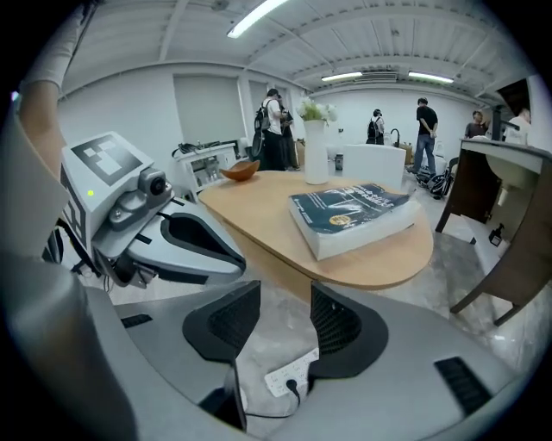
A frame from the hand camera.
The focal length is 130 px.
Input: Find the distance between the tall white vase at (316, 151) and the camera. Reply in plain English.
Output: 0.43 m from the camera.
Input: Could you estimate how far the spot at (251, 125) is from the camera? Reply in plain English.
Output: Maybe 2.77 m.
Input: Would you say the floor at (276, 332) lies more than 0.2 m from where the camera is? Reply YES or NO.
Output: YES
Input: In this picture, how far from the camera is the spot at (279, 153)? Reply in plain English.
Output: Close to 2.31 m.
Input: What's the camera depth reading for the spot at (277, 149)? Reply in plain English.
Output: 2.27 m.
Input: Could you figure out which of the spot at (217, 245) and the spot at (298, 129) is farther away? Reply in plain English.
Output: The spot at (298, 129).
